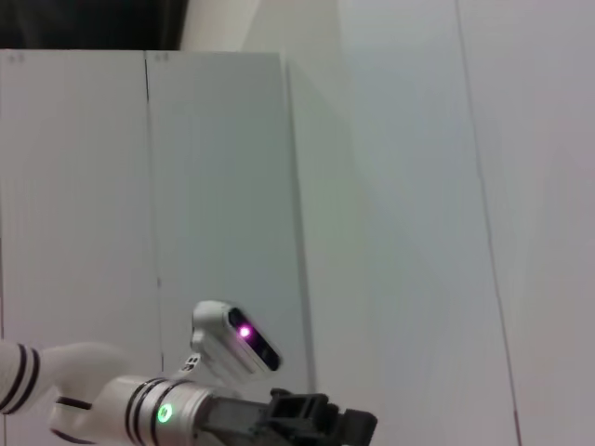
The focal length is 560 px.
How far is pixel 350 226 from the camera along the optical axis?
1.167 meters

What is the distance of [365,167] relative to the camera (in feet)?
3.507

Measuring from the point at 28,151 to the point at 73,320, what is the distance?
458 mm

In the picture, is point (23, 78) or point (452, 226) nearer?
point (452, 226)

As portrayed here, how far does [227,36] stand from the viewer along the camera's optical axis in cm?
239.7

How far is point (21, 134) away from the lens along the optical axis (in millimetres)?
1496

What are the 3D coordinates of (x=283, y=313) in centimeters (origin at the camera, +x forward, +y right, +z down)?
(152.6, -5.6, 24.1)

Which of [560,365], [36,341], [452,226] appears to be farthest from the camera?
[36,341]

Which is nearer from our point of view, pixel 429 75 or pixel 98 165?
pixel 429 75

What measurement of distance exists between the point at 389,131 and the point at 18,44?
16.549 ft

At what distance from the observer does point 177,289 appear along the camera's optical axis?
1.494 meters

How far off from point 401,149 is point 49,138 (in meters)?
1.024

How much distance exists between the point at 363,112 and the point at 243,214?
596 mm

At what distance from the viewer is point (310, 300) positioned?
1494mm

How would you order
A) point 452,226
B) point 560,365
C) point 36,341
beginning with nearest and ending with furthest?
point 560,365
point 452,226
point 36,341

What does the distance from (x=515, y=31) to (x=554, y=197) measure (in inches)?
7.55

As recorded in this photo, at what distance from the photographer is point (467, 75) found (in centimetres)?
72.6

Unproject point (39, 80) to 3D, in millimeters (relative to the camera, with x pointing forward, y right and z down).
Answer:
(1524, -709, -388)

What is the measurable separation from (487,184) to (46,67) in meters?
1.298

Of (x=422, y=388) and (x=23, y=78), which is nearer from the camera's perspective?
(x=422, y=388)

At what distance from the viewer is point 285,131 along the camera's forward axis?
1607 mm

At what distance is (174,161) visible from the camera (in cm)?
154.8

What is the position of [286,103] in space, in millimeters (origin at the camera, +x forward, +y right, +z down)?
(1623, -49, -350)
